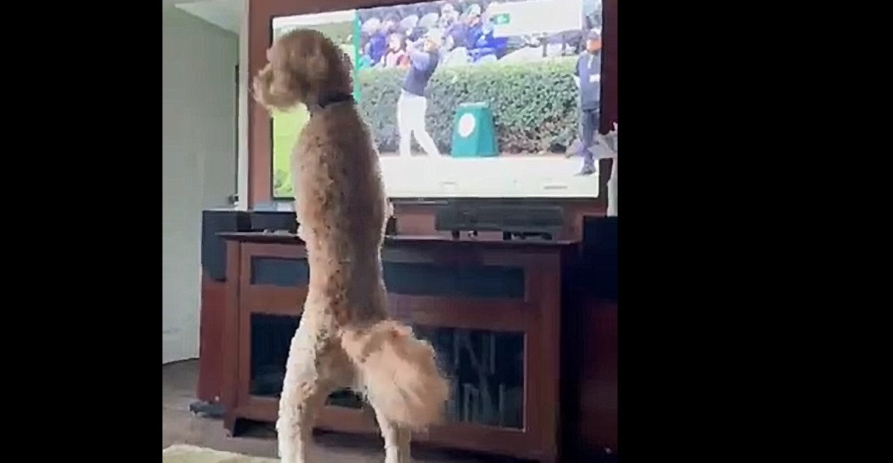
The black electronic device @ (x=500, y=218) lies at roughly 4.54 metres from the camera.
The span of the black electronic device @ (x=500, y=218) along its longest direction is 0.42 metres.
